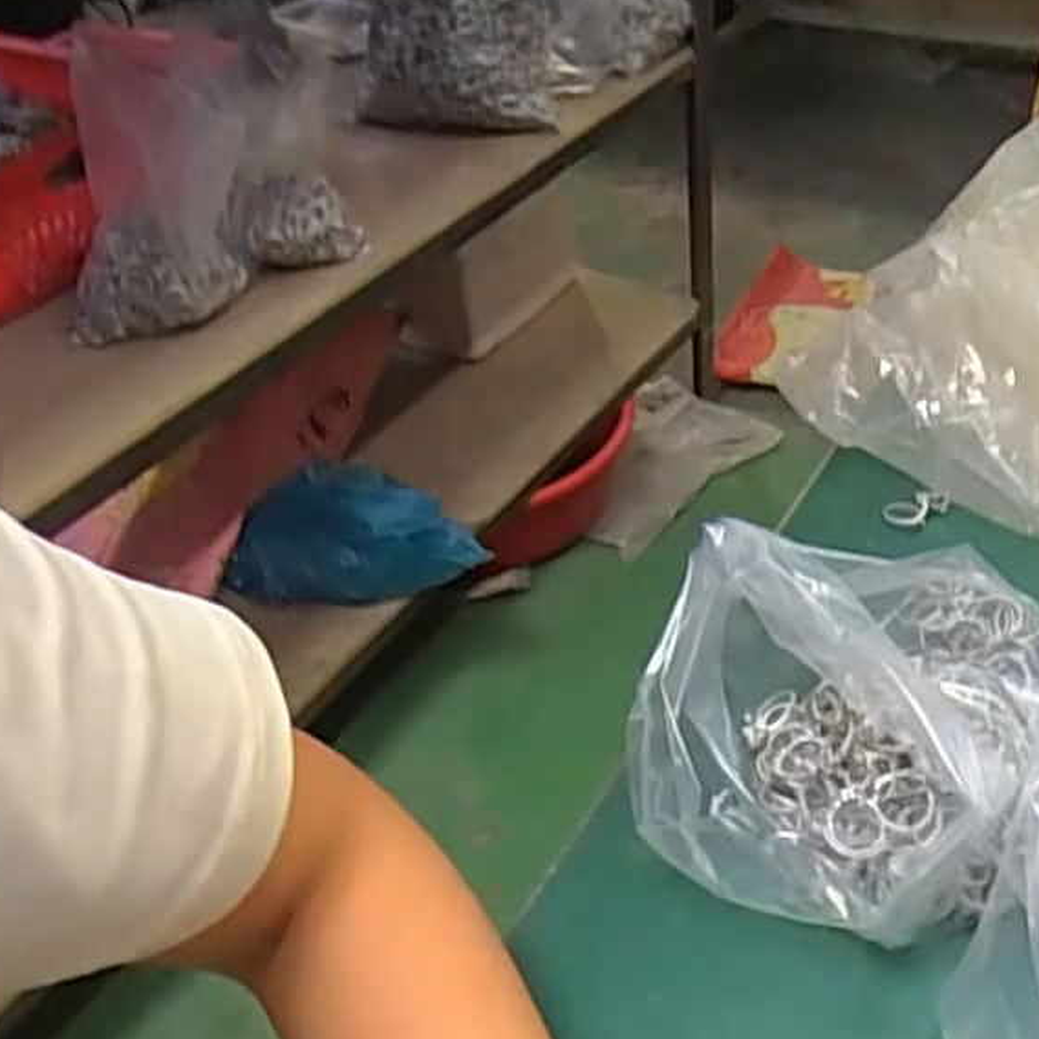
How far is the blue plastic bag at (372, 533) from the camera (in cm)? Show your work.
Edge pixels: (230, 552), (490, 558)
Actual span ≈ 29.4 cm
Span in pixels = √((490 - 230)² + (558 - 552)²) = 260 px
Focal length ≈ 1150 px
Distance from the camera = focal length × actual span / span in pixels = 1150 × 29.4 / 260 = 130.0 cm
